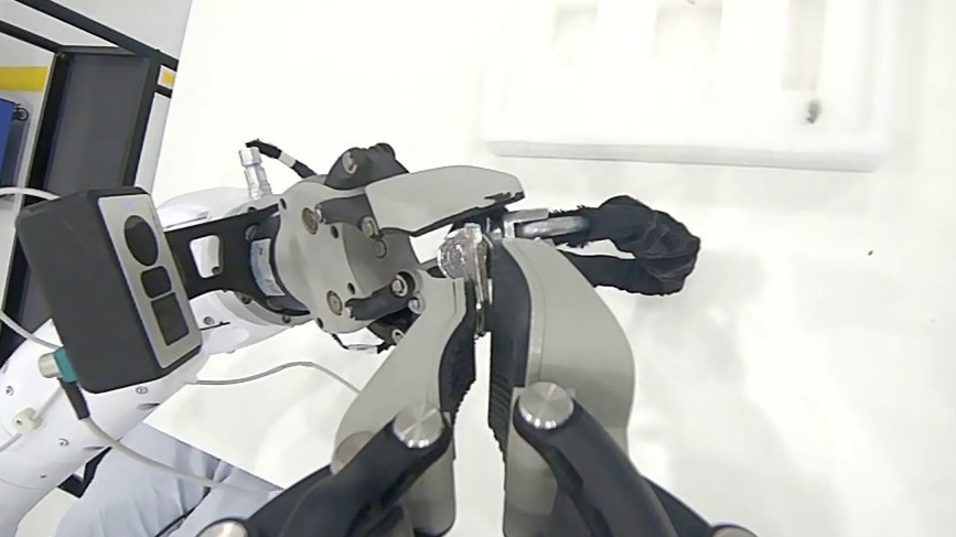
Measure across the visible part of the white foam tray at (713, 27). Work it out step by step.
Physical size ≈ 29.6 cm
Edges: (508, 10), (897, 26)
Size in pixels = sqrt((897 - 508)^2 + (26 - 10)^2) = 389 px
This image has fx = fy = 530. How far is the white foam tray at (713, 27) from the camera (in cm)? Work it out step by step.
Depth = focal length * physical size / size in pixels = 530 * 29.6 / 389 = 40.3 cm
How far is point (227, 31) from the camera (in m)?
0.629
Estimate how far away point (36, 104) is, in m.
1.604
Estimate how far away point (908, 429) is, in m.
0.360
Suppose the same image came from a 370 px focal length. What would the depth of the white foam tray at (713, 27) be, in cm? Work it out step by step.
Depth = focal length * physical size / size in pixels = 370 * 29.6 / 389 = 28.2 cm
